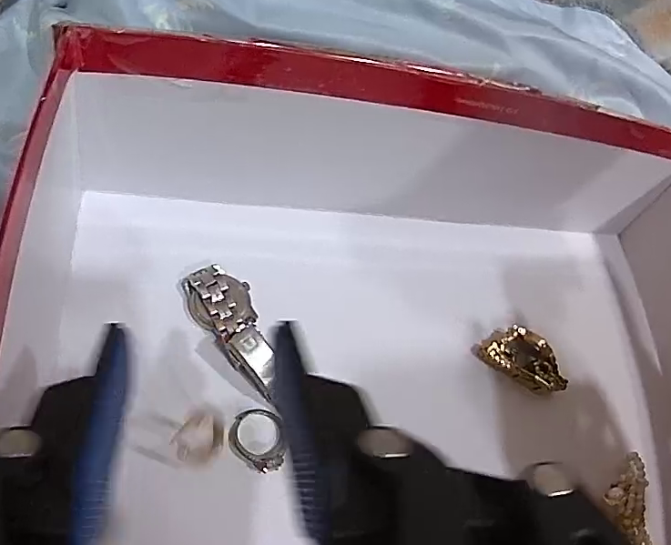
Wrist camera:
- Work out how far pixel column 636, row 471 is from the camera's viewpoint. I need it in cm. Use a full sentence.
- The scene depth at pixel column 636, row 471 is 24.2 centimetres.
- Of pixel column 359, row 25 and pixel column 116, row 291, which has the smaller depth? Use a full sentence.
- Out of pixel column 359, row 25 and pixel column 116, row 291, closest to the camera is pixel column 116, row 291.
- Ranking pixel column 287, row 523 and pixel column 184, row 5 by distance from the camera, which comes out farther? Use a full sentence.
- Looking at pixel column 287, row 523 and pixel column 184, row 5, the one further back is pixel column 184, row 5.
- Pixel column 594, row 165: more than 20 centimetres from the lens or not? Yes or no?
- yes
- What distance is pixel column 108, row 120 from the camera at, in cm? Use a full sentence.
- The estimated depth of pixel column 108, row 120 from the camera is 18.8 centimetres.
